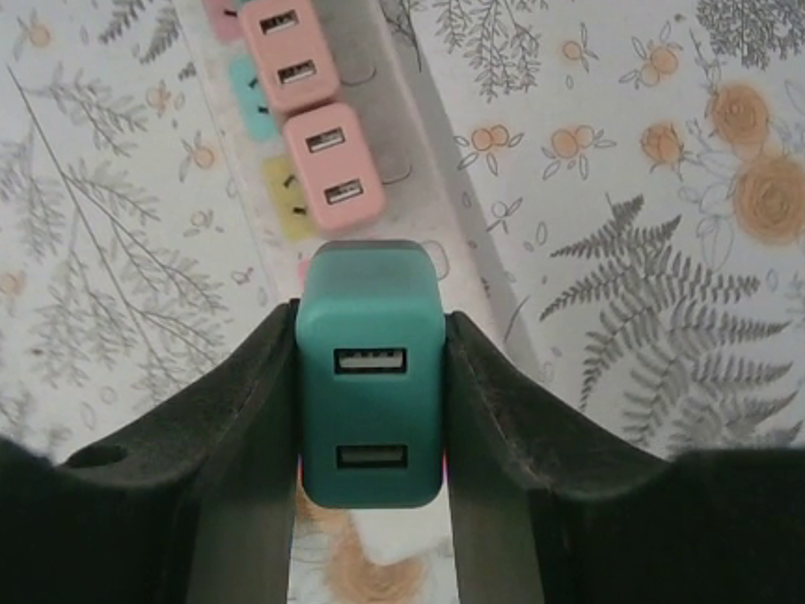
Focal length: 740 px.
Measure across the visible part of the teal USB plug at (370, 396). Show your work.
True size ≈ 5.1 cm
Endpoints: (370, 243), (370, 507)
Size in pixels = 507 - 243 = 264 px
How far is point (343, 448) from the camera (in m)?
0.13
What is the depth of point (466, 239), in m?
0.32
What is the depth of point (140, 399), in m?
0.30
